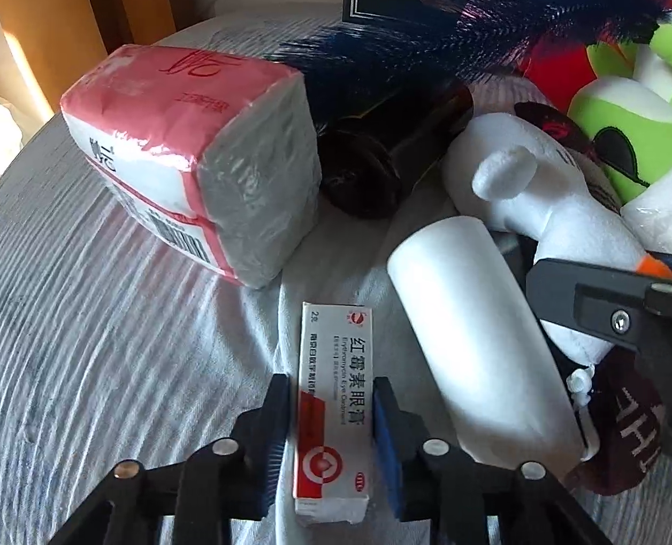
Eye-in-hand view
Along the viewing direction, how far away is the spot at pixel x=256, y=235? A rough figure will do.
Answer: 12 centimetres
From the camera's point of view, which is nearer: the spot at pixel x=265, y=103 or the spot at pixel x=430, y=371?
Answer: the spot at pixel x=265, y=103
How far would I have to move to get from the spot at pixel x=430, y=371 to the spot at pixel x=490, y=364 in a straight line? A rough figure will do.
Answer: 3 centimetres
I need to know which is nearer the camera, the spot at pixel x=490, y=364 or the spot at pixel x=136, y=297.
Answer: the spot at pixel x=490, y=364
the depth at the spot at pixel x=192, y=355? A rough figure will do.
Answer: 13 centimetres
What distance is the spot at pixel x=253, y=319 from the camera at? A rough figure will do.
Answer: 13 centimetres
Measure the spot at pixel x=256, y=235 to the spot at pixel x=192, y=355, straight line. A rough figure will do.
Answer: 6 centimetres
